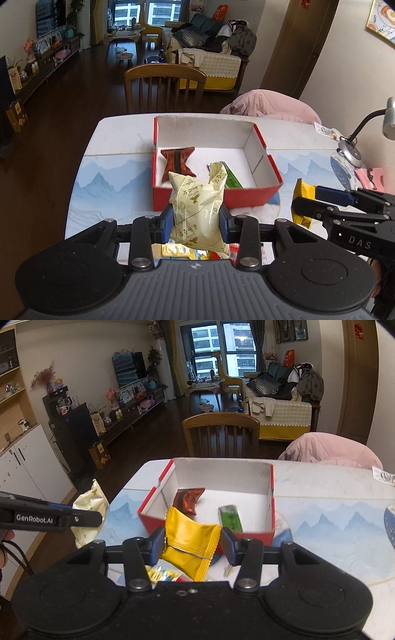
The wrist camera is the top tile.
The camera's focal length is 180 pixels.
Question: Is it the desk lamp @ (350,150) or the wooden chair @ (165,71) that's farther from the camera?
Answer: The wooden chair, it's more distant.

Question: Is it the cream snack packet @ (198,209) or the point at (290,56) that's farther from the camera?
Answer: The point at (290,56), it's more distant.

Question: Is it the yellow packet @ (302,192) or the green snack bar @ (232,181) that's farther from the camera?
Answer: The green snack bar, it's more distant.

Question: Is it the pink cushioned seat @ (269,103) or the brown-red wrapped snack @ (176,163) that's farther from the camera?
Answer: The pink cushioned seat, it's more distant.

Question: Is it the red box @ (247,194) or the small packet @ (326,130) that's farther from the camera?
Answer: The small packet, it's more distant.

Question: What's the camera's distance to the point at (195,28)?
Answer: Depth: 218.0 cm.

